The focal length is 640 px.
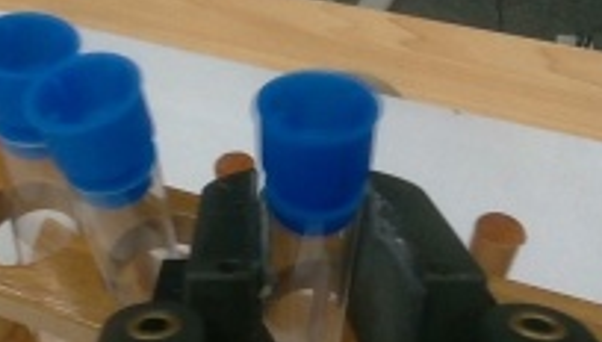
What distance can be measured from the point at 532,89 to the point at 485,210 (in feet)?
0.353

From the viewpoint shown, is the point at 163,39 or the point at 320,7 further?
the point at 320,7

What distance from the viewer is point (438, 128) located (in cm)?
27.3

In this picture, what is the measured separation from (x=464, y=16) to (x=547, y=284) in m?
1.353

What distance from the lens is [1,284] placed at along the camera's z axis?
11.0 cm

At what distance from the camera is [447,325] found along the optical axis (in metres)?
0.074

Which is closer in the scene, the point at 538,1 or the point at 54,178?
the point at 54,178

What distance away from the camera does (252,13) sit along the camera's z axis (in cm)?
36.8

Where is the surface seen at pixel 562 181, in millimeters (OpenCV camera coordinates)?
(99, 4, 255)

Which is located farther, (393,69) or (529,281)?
(393,69)

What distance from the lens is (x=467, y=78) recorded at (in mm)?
330

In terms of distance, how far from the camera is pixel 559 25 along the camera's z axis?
4.845 ft

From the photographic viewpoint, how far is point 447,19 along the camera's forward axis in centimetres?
147.7

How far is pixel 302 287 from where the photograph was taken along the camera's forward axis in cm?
8.4

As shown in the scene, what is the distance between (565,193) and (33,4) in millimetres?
305

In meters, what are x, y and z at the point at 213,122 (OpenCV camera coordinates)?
(-0.038, -0.021, 0.272)

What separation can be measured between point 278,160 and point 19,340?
128 millimetres

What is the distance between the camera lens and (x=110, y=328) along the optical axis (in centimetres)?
6.7

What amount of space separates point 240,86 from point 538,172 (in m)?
0.129

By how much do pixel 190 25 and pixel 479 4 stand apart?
1294mm

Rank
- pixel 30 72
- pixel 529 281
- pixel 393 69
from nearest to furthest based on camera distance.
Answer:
pixel 30 72 → pixel 529 281 → pixel 393 69

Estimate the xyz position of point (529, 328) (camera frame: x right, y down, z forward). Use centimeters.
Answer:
(2.5, 1.7, 7.2)

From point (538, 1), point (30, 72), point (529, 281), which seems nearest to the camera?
point (30, 72)
